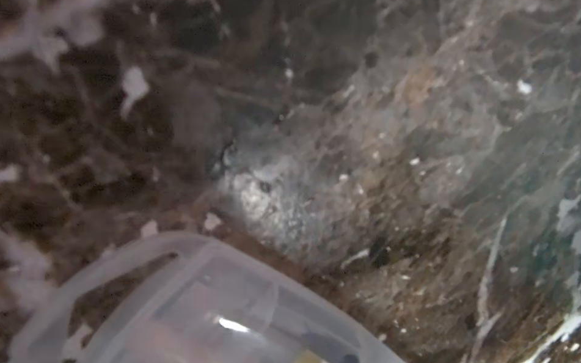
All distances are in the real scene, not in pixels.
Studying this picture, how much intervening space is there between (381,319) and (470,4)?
7.6 centimetres

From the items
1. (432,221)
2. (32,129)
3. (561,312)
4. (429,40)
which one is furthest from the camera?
(561,312)

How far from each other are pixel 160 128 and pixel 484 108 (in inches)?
3.07

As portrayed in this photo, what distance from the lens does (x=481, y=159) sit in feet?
0.37

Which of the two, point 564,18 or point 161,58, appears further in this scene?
point 564,18

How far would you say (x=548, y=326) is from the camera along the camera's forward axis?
0.583 feet

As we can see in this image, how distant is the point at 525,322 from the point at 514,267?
0.04 metres

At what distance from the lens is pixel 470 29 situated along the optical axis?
0.307 ft

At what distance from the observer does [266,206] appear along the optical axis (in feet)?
0.27

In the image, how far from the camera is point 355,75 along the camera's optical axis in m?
0.08

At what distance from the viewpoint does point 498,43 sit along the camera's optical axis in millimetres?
100

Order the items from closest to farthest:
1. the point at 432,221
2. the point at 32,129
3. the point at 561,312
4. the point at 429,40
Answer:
the point at 32,129 → the point at 429,40 → the point at 432,221 → the point at 561,312

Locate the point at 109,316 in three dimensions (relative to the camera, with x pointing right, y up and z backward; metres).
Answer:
(-0.035, -0.024, -0.075)

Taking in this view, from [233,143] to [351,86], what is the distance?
26mm

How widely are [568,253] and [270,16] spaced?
148 mm

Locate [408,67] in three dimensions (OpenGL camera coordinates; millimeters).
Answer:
(24, 21, -89)

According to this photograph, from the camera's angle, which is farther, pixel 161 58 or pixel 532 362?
pixel 532 362

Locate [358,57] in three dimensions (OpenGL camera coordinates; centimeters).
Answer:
(1.2, 2.1, -8.2)

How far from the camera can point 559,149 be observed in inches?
5.05

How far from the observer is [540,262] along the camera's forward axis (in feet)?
0.50

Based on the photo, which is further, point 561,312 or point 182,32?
point 561,312

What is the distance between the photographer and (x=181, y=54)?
0.07 metres

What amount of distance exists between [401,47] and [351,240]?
0.04 meters
